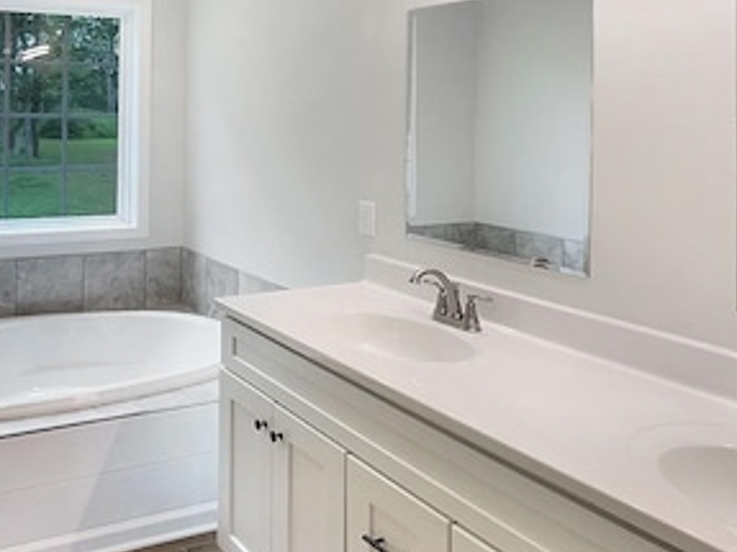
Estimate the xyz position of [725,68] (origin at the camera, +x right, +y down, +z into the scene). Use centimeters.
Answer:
(67, -38, 176)

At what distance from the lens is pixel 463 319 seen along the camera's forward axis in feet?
7.80

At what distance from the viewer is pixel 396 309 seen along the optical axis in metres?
2.60

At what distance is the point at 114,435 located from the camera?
295 cm

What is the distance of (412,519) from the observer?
5.73 feet

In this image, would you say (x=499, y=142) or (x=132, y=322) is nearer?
(x=499, y=142)

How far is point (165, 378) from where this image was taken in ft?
10.4

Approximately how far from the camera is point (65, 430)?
287cm

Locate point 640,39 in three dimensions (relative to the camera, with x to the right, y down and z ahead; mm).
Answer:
(557, -478, 1935)

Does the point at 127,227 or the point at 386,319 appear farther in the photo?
the point at 127,227

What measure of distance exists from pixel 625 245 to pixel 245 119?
2171 millimetres

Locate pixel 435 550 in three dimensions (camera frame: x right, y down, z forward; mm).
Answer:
(124, 511, 1678)

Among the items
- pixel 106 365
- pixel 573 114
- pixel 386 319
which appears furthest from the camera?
pixel 106 365

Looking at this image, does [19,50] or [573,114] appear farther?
[19,50]

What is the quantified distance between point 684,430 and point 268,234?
2.30 meters

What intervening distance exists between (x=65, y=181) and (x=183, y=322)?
0.99 m

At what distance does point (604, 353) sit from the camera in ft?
6.59

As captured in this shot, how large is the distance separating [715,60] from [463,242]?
884mm

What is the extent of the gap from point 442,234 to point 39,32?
2686 millimetres

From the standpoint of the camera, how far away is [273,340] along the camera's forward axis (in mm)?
2330

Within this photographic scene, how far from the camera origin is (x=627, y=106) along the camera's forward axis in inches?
77.7

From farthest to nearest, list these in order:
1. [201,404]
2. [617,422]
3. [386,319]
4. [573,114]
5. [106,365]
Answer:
[106,365], [201,404], [386,319], [573,114], [617,422]

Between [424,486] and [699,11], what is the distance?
104 centimetres
